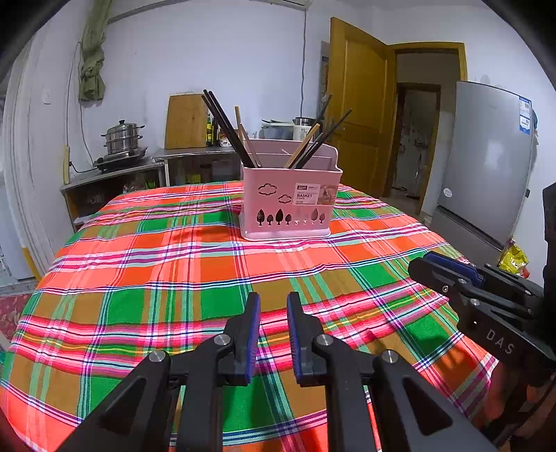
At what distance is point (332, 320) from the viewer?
19.5cm

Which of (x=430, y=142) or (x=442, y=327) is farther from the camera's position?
(x=430, y=142)

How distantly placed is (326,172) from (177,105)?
155.1 centimetres

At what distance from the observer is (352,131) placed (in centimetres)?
151.9

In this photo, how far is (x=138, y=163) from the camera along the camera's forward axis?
40.31 inches

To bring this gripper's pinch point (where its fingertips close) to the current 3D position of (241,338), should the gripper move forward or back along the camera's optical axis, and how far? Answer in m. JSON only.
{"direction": "back", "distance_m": 0.049}

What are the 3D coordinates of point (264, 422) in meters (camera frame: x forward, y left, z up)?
(0.109, 0.008, -0.124)

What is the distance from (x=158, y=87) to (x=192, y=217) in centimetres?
154.3

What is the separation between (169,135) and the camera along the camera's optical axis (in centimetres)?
132.2

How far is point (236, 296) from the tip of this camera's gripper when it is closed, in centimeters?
9.9

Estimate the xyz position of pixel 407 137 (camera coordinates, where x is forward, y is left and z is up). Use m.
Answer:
(2.870, -2.288, 1.843)

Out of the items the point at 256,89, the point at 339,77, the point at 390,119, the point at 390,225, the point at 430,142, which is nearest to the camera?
the point at 390,225

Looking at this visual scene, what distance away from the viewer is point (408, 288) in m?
0.236

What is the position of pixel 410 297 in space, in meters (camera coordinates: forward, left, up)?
(0.222, -0.169, -0.067)

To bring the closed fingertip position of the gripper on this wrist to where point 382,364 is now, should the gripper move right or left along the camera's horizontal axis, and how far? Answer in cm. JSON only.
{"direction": "right", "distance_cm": 3.8}

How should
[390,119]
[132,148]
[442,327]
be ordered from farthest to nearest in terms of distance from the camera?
[390,119] → [132,148] → [442,327]

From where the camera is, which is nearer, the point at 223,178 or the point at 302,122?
the point at 302,122

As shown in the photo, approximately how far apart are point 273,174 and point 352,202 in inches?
11.56

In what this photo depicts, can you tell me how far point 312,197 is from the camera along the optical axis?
306 millimetres

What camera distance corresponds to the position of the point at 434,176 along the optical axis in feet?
7.285

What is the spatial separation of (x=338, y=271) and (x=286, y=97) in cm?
179.7

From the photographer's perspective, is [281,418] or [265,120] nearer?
[281,418]

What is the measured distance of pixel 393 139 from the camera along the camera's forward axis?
2660mm

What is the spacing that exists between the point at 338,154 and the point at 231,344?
176.9cm

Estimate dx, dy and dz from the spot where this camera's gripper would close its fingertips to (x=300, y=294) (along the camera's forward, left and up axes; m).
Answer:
(0.095, -0.027, -0.020)

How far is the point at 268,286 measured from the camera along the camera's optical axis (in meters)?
0.233

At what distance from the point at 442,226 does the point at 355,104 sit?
1.192m
